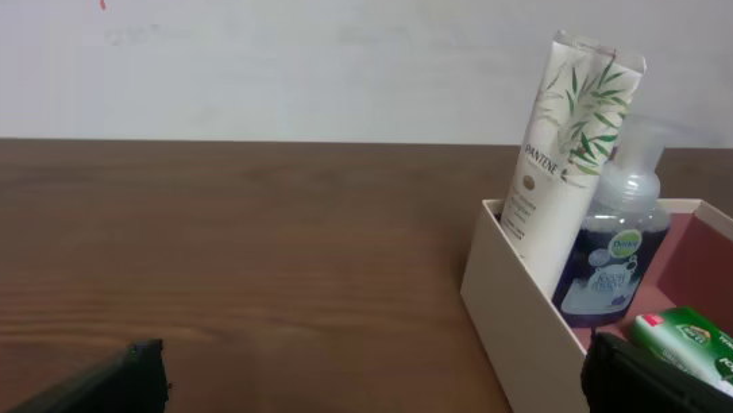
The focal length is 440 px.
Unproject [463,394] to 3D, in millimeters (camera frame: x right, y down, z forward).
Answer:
(64, 123, 287)

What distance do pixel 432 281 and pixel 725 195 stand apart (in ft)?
1.521

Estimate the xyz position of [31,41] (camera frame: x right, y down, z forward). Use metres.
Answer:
(-0.391, -0.193, 0.505)

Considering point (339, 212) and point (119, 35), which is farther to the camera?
point (119, 35)

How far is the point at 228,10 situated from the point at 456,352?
45.3 centimetres

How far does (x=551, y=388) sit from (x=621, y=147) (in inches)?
6.43

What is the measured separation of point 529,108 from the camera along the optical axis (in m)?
0.636

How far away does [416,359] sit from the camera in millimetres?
308

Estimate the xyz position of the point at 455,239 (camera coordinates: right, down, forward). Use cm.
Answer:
(8.9, 3.3, 43.8)

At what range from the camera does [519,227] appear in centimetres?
27.9

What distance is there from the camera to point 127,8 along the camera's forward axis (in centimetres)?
49.9

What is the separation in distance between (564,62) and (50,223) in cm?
45.6

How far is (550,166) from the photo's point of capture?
255mm

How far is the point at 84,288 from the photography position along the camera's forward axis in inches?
13.54

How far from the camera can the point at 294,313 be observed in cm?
33.8

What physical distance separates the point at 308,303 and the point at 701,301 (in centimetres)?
31.2

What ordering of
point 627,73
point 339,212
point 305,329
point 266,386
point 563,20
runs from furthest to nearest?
point 563,20, point 339,212, point 305,329, point 266,386, point 627,73

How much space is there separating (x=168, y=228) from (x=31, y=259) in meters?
0.109

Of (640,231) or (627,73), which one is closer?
(627,73)

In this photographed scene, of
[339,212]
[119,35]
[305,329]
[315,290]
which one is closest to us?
[305,329]

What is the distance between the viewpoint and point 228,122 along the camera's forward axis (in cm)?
58.7

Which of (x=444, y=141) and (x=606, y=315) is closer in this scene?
(x=606, y=315)

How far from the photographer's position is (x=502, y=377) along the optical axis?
0.289m
